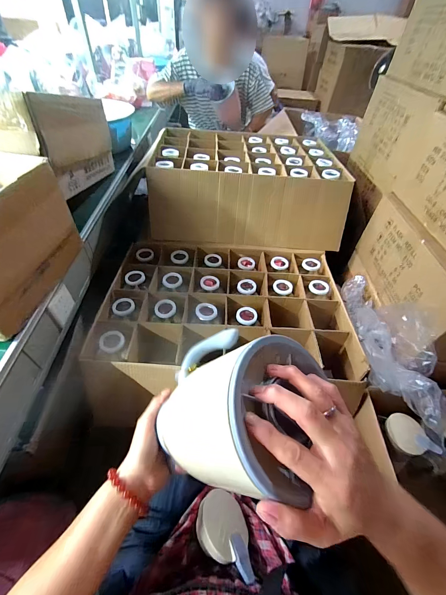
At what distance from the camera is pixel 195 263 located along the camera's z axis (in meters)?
0.87

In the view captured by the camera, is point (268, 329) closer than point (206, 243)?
Yes

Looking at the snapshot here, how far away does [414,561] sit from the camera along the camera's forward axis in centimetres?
22.7

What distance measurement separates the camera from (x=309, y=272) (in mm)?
919

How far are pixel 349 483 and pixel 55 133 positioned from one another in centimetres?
78.9

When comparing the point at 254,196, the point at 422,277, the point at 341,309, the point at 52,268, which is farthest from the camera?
the point at 254,196

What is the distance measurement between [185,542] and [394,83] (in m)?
1.36

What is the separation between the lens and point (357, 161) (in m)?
1.13

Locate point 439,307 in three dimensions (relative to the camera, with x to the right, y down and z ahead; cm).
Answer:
(47.4, 2.2, 59.0)

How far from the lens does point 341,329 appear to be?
744 mm

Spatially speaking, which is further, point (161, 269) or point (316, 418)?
point (161, 269)

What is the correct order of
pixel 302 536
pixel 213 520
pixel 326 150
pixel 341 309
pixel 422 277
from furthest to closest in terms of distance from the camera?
pixel 326 150, pixel 341 309, pixel 422 277, pixel 213 520, pixel 302 536

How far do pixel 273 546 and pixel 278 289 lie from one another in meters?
0.58

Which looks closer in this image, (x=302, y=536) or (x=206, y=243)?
(x=302, y=536)

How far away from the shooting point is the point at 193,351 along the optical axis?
0.41m

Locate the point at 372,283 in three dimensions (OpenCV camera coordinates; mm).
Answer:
(469, -45, 850)

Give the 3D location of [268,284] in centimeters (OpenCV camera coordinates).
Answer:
(14.2, -4.0, 83.2)

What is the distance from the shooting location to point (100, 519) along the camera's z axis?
30.4cm

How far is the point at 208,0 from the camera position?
1073 mm

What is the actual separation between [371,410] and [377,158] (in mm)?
865

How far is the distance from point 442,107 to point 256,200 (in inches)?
19.98

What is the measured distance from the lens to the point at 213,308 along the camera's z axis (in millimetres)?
726

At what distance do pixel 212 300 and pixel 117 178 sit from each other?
1.889 feet
